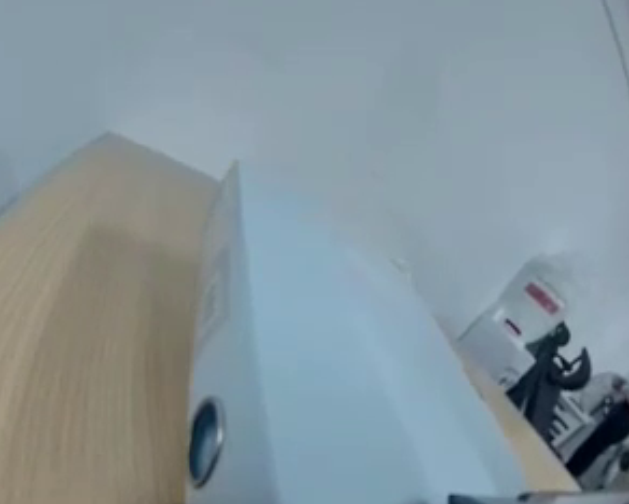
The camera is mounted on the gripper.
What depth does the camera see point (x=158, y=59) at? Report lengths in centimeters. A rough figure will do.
66

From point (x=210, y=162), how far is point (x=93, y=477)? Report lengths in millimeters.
778

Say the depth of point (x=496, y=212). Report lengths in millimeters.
1248

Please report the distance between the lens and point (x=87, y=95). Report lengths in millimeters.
630

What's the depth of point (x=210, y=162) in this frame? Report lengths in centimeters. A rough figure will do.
80

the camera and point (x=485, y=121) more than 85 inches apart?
no

